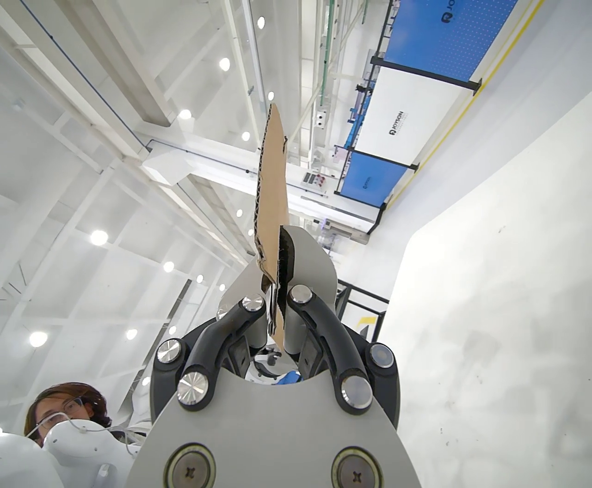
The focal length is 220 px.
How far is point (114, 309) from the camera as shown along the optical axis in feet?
11.561

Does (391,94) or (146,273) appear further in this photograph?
(146,273)

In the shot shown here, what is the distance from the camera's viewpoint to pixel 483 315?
0.289 meters

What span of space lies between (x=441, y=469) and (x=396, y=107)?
3.393m

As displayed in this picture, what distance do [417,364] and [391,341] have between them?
150mm

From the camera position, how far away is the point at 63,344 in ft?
9.476

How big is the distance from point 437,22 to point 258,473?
3.033 m

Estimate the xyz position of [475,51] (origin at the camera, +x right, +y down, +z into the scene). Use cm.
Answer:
(179.9, -177.7, 187.9)

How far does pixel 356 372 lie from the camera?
6.4cm

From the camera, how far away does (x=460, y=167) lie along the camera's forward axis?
1950mm

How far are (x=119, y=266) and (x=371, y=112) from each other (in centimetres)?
435.0

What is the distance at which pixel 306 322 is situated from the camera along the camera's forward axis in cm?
8.2

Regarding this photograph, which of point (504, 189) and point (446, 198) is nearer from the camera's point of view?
point (504, 189)

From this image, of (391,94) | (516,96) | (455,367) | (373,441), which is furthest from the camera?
(391,94)

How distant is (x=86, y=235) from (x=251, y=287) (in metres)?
3.852

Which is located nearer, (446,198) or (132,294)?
(446,198)

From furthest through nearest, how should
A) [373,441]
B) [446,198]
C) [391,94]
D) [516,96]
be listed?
[391,94], [446,198], [516,96], [373,441]

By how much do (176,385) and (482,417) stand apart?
0.341m

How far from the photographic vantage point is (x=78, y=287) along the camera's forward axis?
2949 mm

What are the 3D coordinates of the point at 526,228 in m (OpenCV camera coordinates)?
(0.314, -0.012, 0.268)

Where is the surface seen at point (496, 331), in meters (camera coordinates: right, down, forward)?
(0.262, 0.117, 0.258)

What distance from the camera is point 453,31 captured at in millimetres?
1827

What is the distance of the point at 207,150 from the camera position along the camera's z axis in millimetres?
3153
